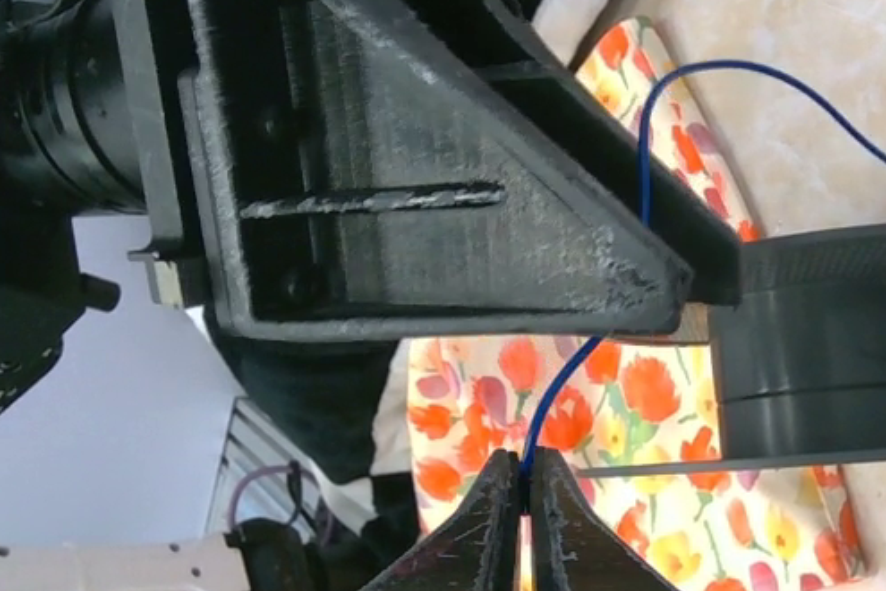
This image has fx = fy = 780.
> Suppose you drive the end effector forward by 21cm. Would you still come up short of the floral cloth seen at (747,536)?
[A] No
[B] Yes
A
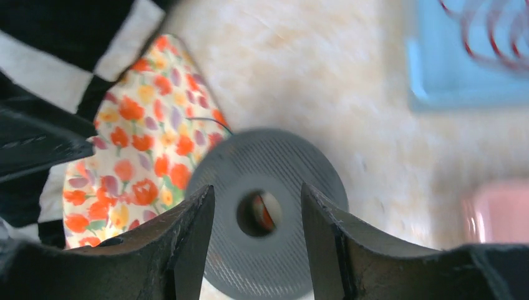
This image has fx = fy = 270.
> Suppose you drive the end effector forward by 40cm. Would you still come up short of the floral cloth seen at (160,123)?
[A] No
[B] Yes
A
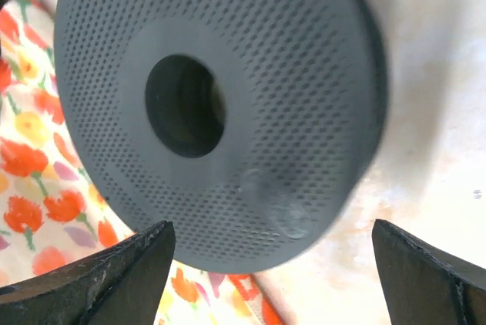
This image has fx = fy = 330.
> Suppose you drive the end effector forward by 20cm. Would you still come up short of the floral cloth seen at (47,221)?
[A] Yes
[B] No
B
